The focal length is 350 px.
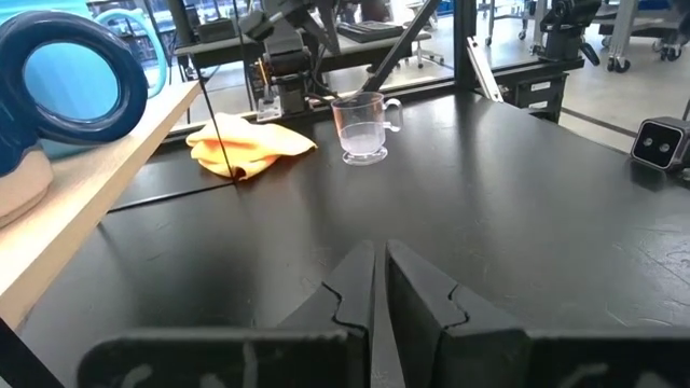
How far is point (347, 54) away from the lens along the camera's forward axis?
3.645 feet

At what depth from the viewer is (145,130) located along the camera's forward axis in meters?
0.26

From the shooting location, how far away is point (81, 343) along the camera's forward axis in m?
0.28

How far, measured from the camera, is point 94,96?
0.20 metres

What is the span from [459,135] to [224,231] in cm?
36.3

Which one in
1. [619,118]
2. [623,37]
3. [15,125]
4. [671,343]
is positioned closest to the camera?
[671,343]

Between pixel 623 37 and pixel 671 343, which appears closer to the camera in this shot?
pixel 671 343

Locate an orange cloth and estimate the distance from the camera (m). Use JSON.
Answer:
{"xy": [250, 146], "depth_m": 0.524}

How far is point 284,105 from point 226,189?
0.29 meters

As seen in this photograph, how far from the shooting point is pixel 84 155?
0.22 meters

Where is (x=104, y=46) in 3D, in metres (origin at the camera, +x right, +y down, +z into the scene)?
(-0.125, -0.077, 0.177)

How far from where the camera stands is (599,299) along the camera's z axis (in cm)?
24.6

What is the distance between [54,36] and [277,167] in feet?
1.19

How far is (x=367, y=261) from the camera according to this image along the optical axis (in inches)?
3.46

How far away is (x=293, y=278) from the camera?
31.3cm

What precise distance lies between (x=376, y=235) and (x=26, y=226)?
0.861 ft

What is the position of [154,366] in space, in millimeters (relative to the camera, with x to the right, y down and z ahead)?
(-19, 17, 34)

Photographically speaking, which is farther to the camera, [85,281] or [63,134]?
[85,281]
